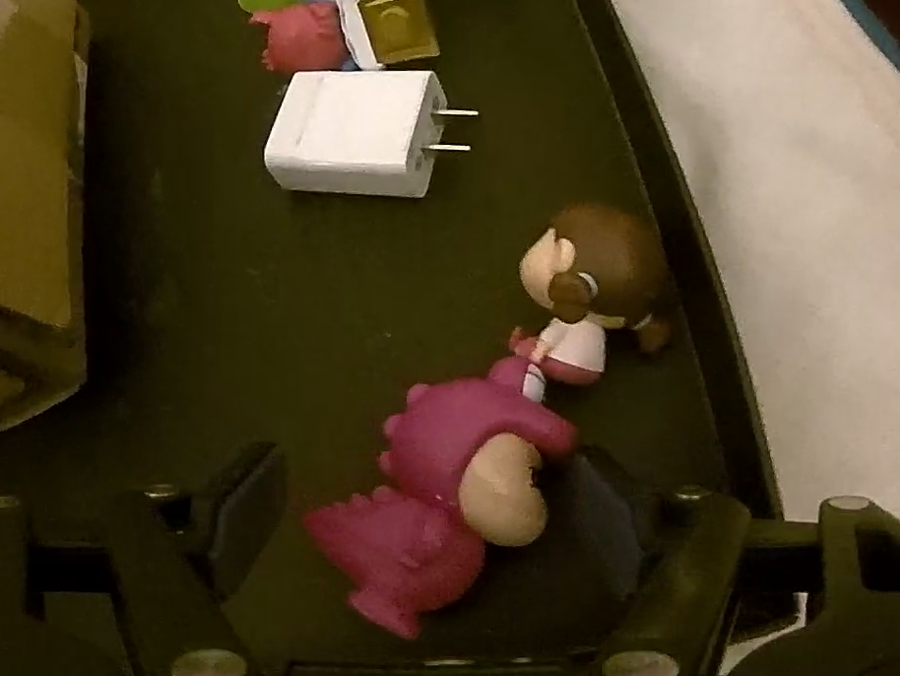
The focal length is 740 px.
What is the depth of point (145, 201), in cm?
23.8
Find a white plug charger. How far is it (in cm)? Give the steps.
Position in the image: (349, 131)
Endpoints: (273, 125), (440, 135)
Size in pixels = √((440 - 273)² + (135 - 125)²) = 167 px
Physical size ≈ 4.9 cm
Depth = focal length × physical size / size in pixels = 740 × 4.9 / 167 = 21.7 cm
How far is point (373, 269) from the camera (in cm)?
20.2
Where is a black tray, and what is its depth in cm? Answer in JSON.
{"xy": [250, 309], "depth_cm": 20.8}
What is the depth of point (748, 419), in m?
0.133
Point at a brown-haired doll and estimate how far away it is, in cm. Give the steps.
Position in the image: (595, 269)
Endpoints: (559, 213), (605, 358)
Size in pixels = √((605 - 559)² + (358 - 213)²) = 152 px
Physical size ≈ 3.4 cm
Depth = focal length × physical size / size in pixels = 740 × 3.4 / 152 = 16.6 cm
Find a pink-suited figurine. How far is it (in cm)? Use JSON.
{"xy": [469, 442], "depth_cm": 14.5}
